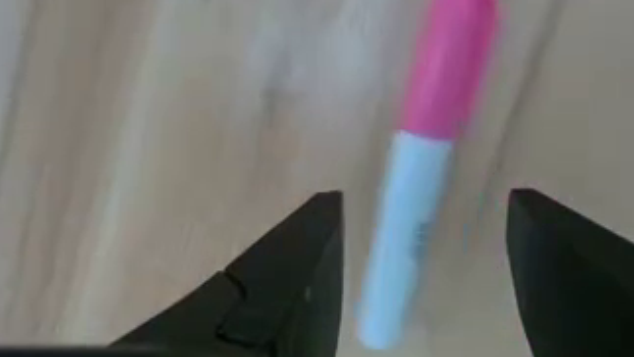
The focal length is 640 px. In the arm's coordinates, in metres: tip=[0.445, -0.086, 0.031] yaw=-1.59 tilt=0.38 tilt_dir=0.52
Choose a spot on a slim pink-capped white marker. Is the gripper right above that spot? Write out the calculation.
Slim pink-capped white marker: pixel (426, 146)
Spot straight below the gripper: (451, 191)
Error right in the image: about -0.005 m
Error up in the image: about 0.011 m
Image right, in the arm's axes = (cos(yaw), sin(yaw)) = (cos(-1.59), sin(-1.59)) = (-0.019, -1.000)
Image up, in the arm's axes = (-sin(yaw), cos(yaw)) = (1.000, -0.019)
Move = error right * image right + error up * image up = -0.005 * (-0.019, -1.000) + 0.011 * (1.000, -0.019) = (0.011, 0.005) m
Target = tip + move = (0.445, -0.086) + (0.011, 0.005) = (0.456, -0.081) m
Distance to move = sqrt(0.011^2 + 0.005^2) = 0.012 m
Lined up (within 0.02 m)? 0.012 < 0.02, so yes
